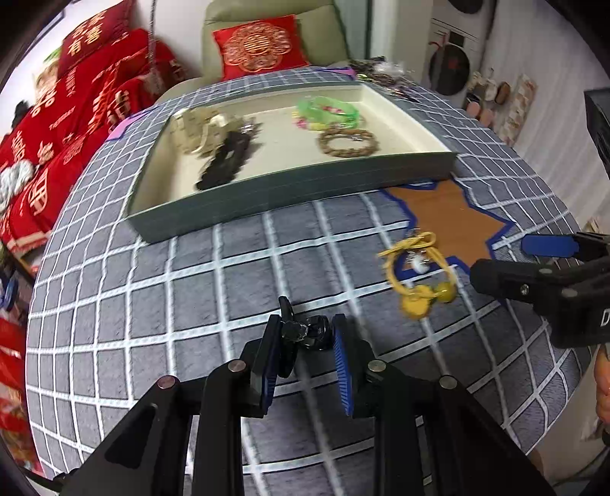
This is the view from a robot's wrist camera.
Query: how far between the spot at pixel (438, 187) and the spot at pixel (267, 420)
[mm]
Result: 230 millimetres
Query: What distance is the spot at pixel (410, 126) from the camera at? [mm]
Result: 225 millimetres
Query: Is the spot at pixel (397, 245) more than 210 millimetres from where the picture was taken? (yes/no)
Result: no
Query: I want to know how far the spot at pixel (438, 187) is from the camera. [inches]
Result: 7.6 inches
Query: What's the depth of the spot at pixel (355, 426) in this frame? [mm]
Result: 100 millimetres
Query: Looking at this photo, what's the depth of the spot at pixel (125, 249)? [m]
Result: 0.163 metres
